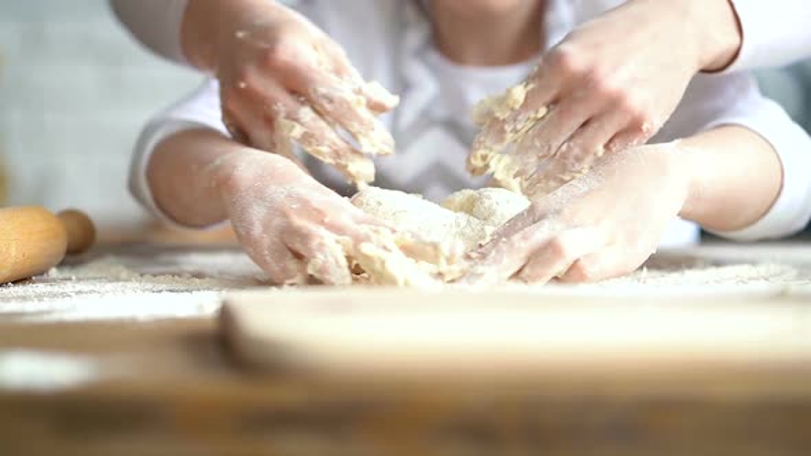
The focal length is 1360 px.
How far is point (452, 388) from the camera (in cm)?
60.5
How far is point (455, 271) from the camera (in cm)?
88.0
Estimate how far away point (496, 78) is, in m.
1.36
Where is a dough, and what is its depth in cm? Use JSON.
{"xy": [441, 223], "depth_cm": 98.2}
